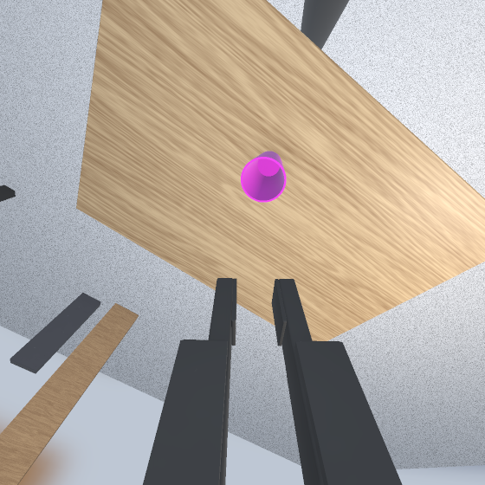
Say whether the cup is less than 700 millimetres from the pincer tips.
Options: No | Yes
Answer: Yes
i need the depth for the spot at pixel <271, 256>
Options: 271 millimetres | 532 millimetres | 71 millimetres | 138 millimetres
Answer: 532 millimetres
Say whether the arm needs to shift left or right to align with the spot at pixel <341, 171>.
Options: left | right
Answer: right
Which way is the spot at pixel <331, 182> from the gripper, left or right?
Options: right | left
Answer: right
